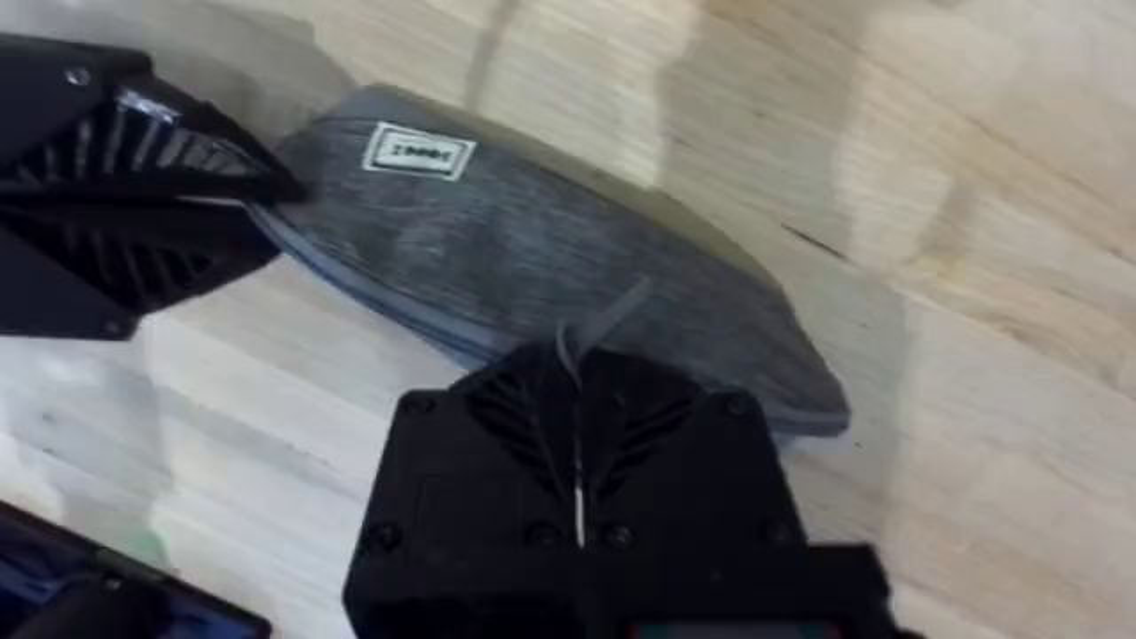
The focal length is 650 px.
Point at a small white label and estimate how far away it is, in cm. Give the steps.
Location: (412, 151)
Edges: (370, 145), (466, 165)
Size in the image = √((466 − 370)² + (165 − 145)²) = 98 px
True size ≈ 3.5 cm
Distance from the camera = focal length × true size / size in the image = 650 × 3.5 / 98 = 23.2 cm
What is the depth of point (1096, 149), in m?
0.236
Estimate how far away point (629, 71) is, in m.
0.250
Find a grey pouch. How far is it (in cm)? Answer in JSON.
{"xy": [487, 251], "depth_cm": 22.5}
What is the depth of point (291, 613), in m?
0.418
